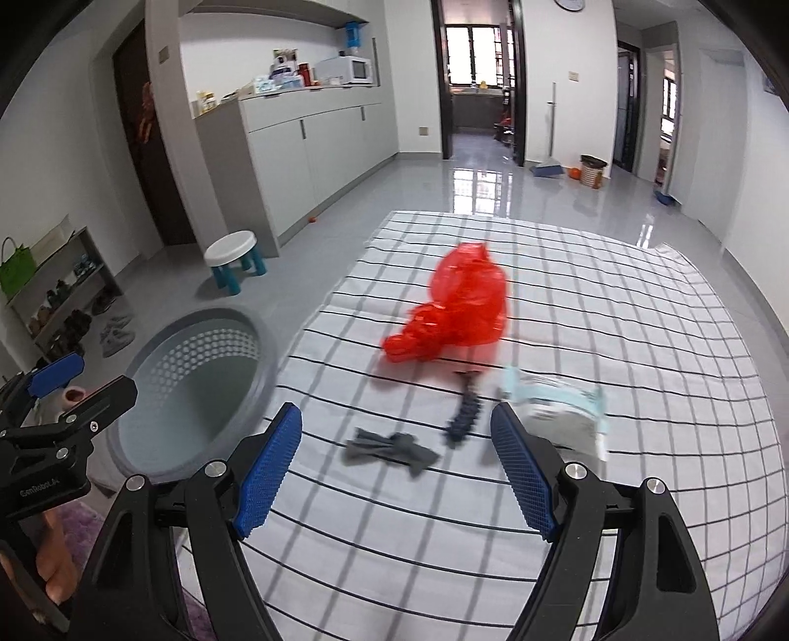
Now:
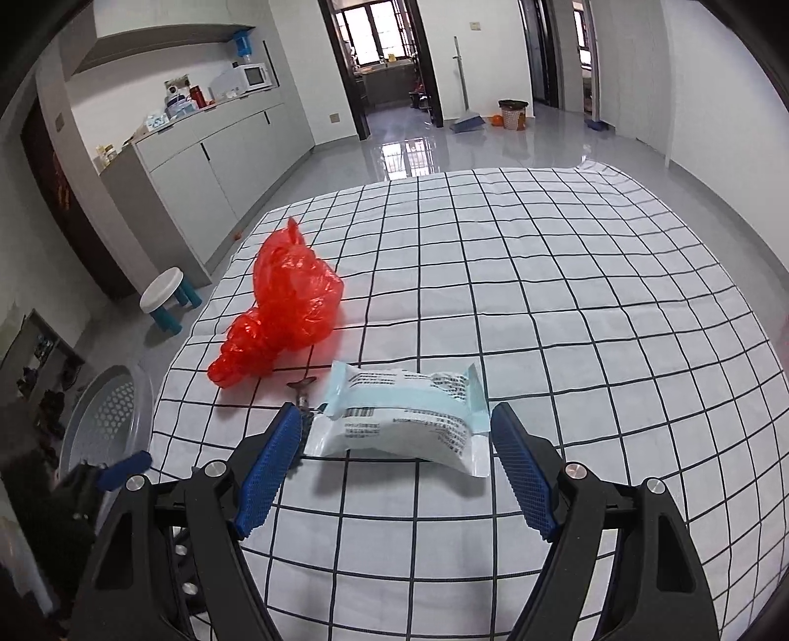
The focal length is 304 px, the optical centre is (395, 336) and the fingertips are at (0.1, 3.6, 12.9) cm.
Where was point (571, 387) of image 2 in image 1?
[649, 417]
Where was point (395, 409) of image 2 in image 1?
[565, 404]
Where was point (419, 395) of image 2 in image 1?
[576, 398]
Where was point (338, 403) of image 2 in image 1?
[519, 394]
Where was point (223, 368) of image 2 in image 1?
[406, 344]
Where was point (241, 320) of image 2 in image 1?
[429, 308]
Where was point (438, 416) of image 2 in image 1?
[589, 413]
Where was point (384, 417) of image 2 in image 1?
[558, 408]
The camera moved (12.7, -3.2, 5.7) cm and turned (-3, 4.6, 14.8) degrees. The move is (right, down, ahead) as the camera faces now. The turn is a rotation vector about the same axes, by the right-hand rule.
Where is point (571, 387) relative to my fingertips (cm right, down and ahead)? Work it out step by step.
In image 1: (649, 417)
Lens distortion: large, but it has little effect on this depth
Without the rotation = (649, 417) rotated by (3, -4.6, -14.8) degrees = (618, 336)
Disparity in y = 336 - 387 = -51 px
Pixels from centre = 336 - 336 = 0 px
Depth = (focal length * move down - pixels from centre * move ahead) / disparity = (304 * (-3.2) - 0 * 5.7) / (-51) = (-972.8 - 0) / (-51) = -972.8 / (-51) = 19.1 cm
Right of the camera: about 12.7 cm
Down from the camera: about 3.7 cm
Offset = (right, down, depth) - fingertips = (12.7, 3.7, 19.1) - (0.1, 3.6, 12.9) = (12.6, 0.1, 6.2) cm
Between the fingers? no
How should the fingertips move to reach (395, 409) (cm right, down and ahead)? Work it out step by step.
In image 1: (565, 404)
Lens distortion: too large to triangulate
Depth by eye: about 16.7 cm
Right of the camera = (x - centre x) * depth / focal length = (395 - 395) * 16.7 / 304 = 0.0 cm
Down from the camera = (y - centre y) * depth / focal length = (409 - 336) * 16.7 / 304 = 4.0 cm
Offset = (right, down, depth) - fingertips = (0.0, 4.0, 16.7) - (0.1, 3.6, 12.9) = (-0.1, 0.4, 3.8) cm
Between the fingers? no
